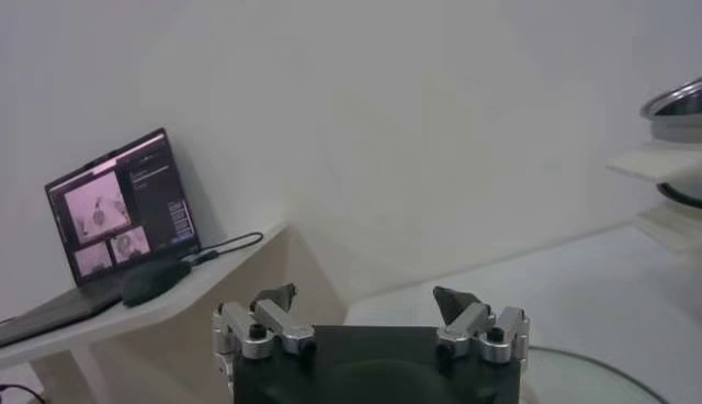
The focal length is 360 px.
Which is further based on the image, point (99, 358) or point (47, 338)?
point (99, 358)

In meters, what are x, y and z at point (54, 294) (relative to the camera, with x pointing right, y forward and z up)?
(-0.739, 0.883, -0.225)

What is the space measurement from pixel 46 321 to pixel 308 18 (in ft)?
2.051

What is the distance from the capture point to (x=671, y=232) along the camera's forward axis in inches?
11.33

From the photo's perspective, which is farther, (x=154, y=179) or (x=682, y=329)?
(x=154, y=179)

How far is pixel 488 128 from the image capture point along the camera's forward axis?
0.601m

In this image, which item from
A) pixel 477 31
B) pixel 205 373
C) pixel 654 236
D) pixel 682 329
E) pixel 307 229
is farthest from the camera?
pixel 205 373

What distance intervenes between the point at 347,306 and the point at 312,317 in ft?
0.272

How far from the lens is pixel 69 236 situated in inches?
31.53

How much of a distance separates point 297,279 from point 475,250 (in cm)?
35.5

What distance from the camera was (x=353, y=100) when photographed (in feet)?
2.092

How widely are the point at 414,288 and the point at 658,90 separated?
497 millimetres

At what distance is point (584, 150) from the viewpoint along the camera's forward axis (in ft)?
1.896

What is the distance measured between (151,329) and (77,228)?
285 mm

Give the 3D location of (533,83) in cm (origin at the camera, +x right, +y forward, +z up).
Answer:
(28.9, 57.2, 19.1)

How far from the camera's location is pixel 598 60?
54.5 centimetres

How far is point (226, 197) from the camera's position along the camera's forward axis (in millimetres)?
734

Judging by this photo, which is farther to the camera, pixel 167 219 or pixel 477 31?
pixel 167 219

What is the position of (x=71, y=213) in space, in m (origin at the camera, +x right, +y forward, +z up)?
(-0.623, 0.792, -0.022)

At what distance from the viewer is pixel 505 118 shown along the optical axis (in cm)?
59.2

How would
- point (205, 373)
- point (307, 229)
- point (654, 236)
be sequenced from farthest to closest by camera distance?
point (205, 373), point (307, 229), point (654, 236)

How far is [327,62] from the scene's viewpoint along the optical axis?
63.3 centimetres

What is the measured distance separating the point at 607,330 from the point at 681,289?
10.7cm
